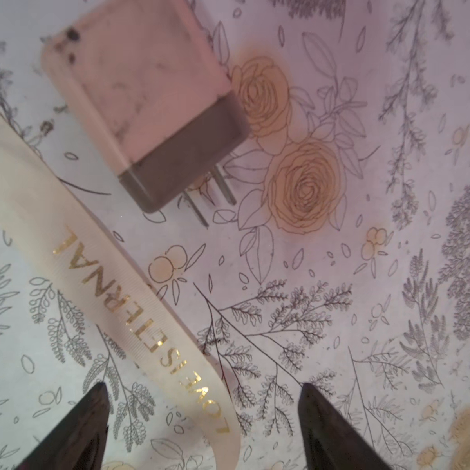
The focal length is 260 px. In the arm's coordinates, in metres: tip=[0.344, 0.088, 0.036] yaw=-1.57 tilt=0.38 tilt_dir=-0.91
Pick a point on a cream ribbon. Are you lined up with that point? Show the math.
Cream ribbon: at (100, 261)
Going straight down, the gripper lands at: (184, 351)
Gap right in the image ≈ -0.032 m
Gap up in the image ≈ 0.043 m
Image right, in the arm's axes = (cos(yaw), sin(yaw)) = (cos(-1.57), sin(-1.57)) = (0.001, -1.000)
Image up, in the arm's axes = (-sin(yaw), cos(yaw)) = (1.000, 0.001)
Move = gap right · image right + gap up · image up = -0.032 · (0.001, -1.000) + 0.043 · (1.000, 0.001) = (0.043, 0.032) m
Target = tip + move = (0.344, 0.088) + (0.043, 0.032) = (0.387, 0.120) m
Distance to move = √(0.043² + 0.032²) = 0.054 m
Lined up (within 0.02 m)? 0.054 ≥ 0.02, so no
